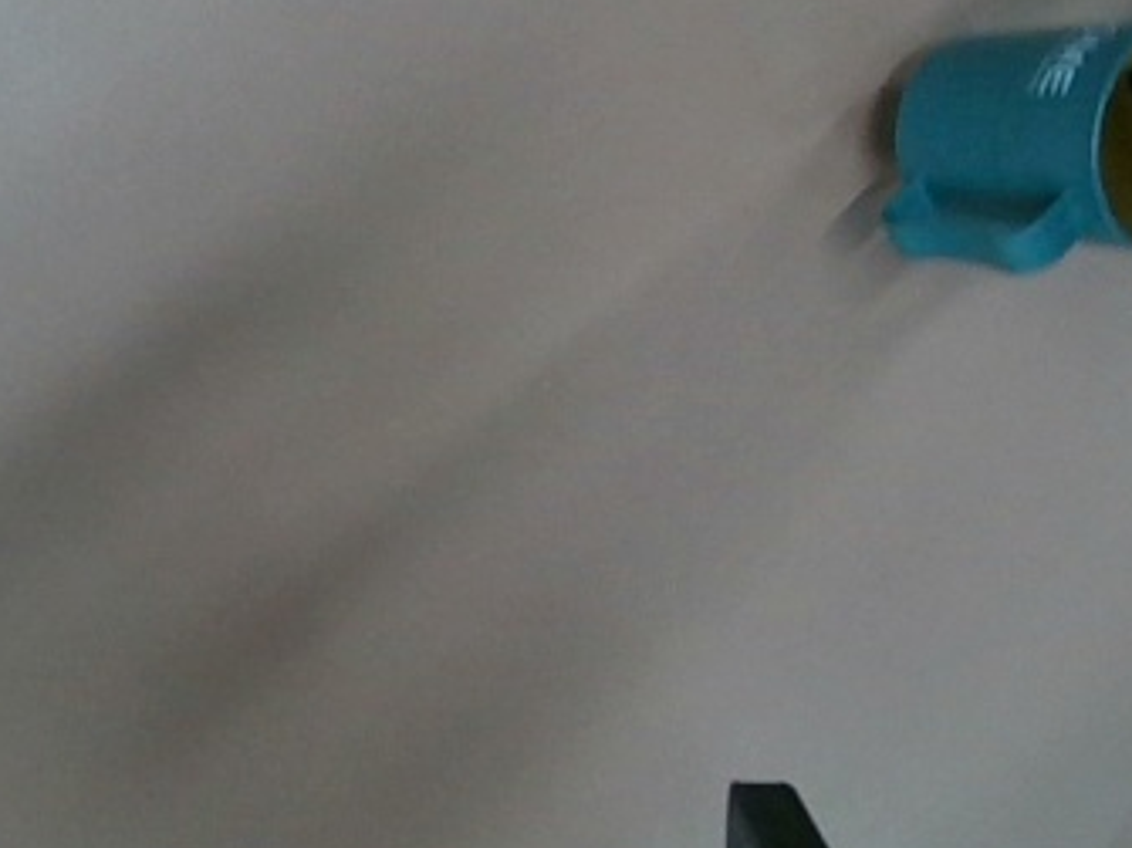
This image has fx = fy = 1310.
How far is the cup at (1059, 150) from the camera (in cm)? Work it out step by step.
Physical size: about 7.7 cm
Endpoints: (1046, 32), (1070, 247)
Apparent size = sqrt((1070 - 1046)^2 + (247 - 32)^2) = 216 px
Distance from the camera = focal length * physical size / apparent size = 1310 * 7.7 / 216 = 46.7 cm
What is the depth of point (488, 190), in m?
0.481
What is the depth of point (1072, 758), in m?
0.626
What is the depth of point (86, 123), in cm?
43.2
